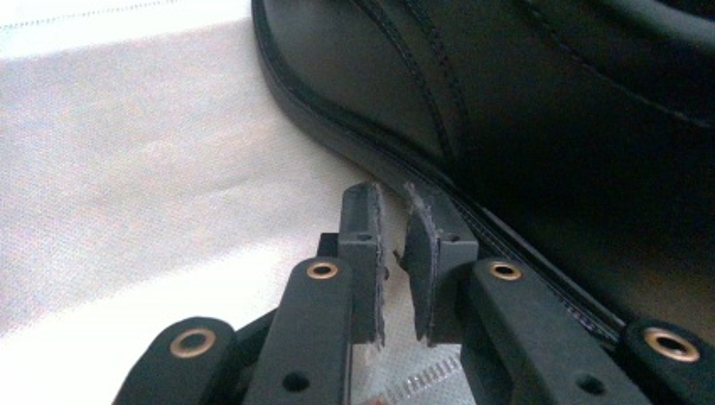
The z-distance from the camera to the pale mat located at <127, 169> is 13.9 centimetres.
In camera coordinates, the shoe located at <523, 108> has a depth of 7.1 centimetres.
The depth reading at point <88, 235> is 12.4 centimetres.
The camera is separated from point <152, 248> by 12.2 centimetres.
